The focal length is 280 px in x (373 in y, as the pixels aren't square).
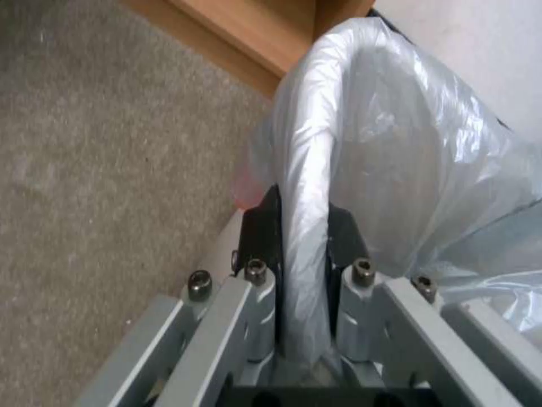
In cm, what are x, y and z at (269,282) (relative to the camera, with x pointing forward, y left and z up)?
(9.4, 0.1, -2.0)

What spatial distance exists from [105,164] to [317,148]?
314 millimetres

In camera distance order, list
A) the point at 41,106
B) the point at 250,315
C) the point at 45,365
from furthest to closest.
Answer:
the point at 41,106 > the point at 45,365 > the point at 250,315

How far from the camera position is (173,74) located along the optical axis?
40.7 cm

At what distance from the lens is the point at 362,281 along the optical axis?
0.091 metres

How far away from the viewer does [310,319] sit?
0.325ft

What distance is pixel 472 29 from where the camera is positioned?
643mm

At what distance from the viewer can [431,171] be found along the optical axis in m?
0.179

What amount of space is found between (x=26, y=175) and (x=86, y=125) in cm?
7.4

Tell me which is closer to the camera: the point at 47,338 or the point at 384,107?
the point at 384,107

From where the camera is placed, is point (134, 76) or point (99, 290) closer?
point (99, 290)

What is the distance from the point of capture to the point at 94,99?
346 millimetres

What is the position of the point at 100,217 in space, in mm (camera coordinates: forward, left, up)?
(316, 198, -13)

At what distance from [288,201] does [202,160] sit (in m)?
0.304

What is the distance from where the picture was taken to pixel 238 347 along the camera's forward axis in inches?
3.07

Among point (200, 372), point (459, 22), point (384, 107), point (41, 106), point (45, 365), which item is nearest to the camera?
point (200, 372)

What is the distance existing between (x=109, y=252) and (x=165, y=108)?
0.165m

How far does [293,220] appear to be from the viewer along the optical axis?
4.17 inches

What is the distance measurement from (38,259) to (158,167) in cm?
14.6

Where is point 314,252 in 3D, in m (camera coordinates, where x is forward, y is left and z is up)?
(0.102, -0.016, -0.014)

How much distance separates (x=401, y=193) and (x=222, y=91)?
32.6cm

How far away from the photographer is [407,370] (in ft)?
0.246

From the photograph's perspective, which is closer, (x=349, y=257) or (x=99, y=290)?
(x=349, y=257)
